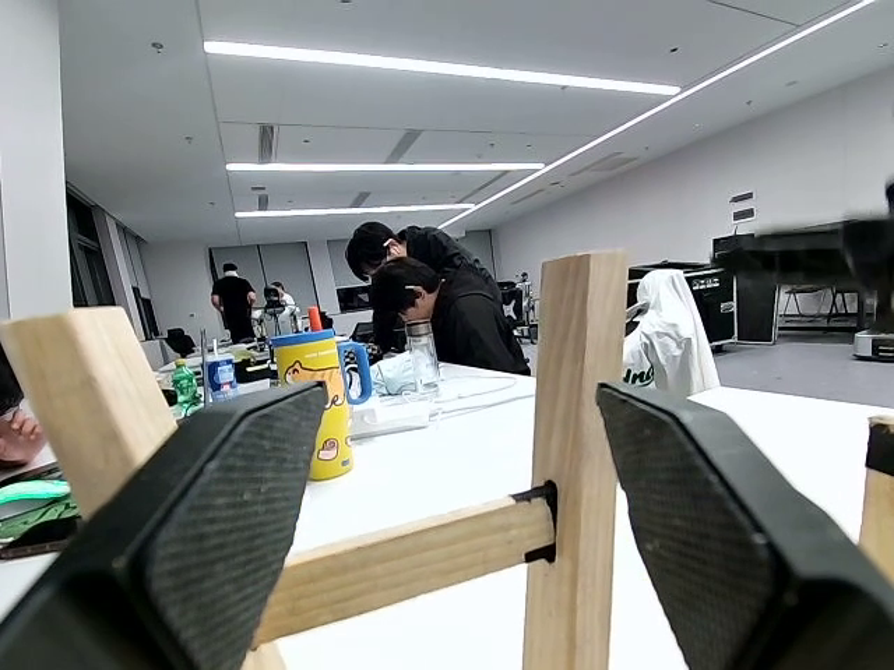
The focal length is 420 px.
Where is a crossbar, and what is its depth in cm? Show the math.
Location: (407, 559)
Opposite edges: (394, 530), (413, 597)
Apparent span = √((413 - 394)² + (597 - 530)²) = 70 px
True span ≈ 2.4 cm
Distance = focal length · true span / apparent span = 420 · 2.4 / 70 = 14.4 cm
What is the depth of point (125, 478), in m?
0.116
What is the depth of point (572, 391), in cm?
15.6
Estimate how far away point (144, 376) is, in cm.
13.9
